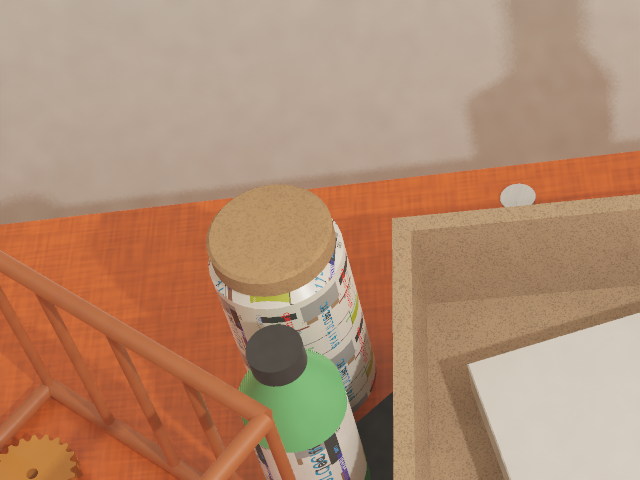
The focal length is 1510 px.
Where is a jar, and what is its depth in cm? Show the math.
Location: (291, 278)
Opposite edges: (227, 320), (355, 286)
Span in pixels = √((355 - 227)² + (320 - 286)²) = 132 px
Physical span ≈ 7.3 cm
Depth = focal length · physical span / span in pixels = 1510 · 7.3 / 132 = 83.5 cm
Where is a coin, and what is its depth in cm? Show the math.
Location: (517, 195)
Opposite edges: (500, 195), (535, 195)
Span in pixels = 535 - 500 = 35 px
Physical span ≈ 2.3 cm
Depth = focal length · physical span / span in pixels = 1510 · 2.3 / 35 = 99.2 cm
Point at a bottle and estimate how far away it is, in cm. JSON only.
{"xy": [303, 408], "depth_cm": 77.9}
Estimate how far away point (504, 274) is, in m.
0.913
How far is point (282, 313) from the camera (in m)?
0.804
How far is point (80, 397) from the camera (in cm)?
93.0
